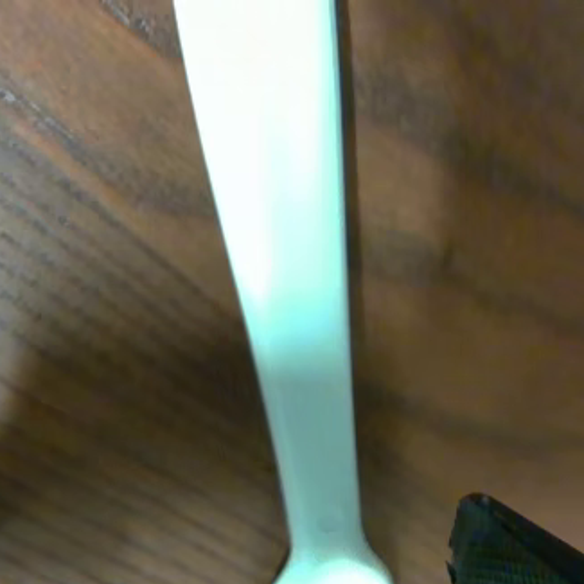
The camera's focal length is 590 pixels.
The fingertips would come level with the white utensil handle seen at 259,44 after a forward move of 0.8in.
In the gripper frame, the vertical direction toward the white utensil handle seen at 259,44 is up.
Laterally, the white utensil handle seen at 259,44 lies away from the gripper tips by 0.3in to the right.
